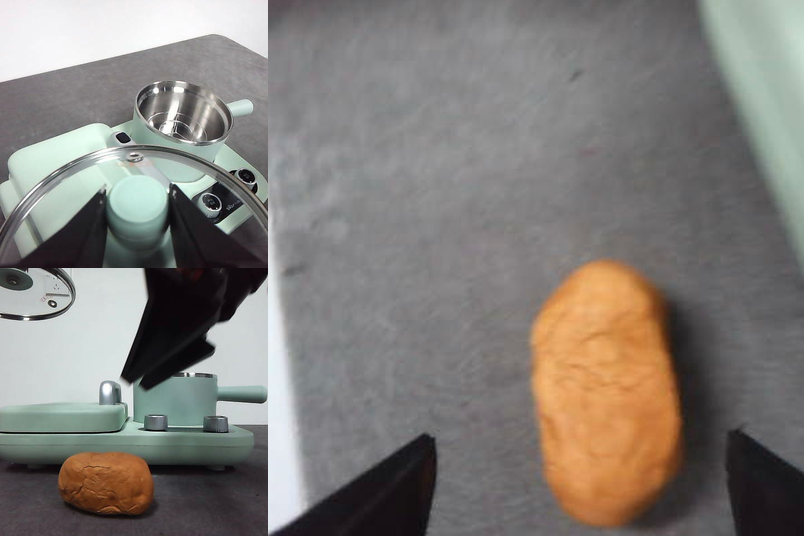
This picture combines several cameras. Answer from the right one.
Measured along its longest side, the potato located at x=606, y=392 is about 92 millimetres.
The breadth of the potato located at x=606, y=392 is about 49 millimetres.
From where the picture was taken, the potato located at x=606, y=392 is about 204 millimetres away.
